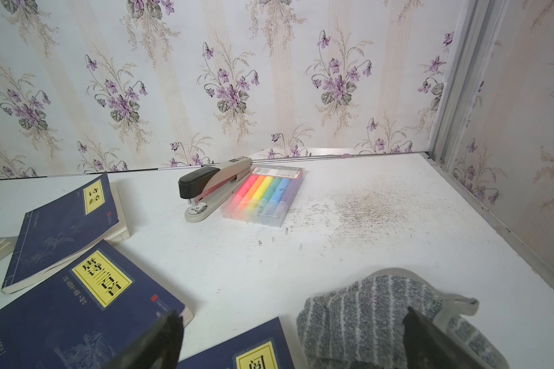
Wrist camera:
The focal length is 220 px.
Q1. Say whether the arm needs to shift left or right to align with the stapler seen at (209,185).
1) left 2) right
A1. 1

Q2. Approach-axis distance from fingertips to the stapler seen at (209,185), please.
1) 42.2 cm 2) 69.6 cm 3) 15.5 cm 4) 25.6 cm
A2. 4

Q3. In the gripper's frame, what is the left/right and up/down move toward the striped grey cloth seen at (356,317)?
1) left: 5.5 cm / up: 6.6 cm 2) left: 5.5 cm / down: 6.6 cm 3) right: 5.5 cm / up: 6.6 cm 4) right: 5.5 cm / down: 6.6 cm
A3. 4

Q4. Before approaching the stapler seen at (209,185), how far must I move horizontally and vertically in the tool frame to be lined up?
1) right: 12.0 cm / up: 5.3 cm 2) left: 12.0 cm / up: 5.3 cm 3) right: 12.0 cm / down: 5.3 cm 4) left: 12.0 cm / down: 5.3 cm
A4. 4

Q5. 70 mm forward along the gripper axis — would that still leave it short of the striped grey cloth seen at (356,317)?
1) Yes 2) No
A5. 2

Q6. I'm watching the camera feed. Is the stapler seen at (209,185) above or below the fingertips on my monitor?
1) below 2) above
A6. 2

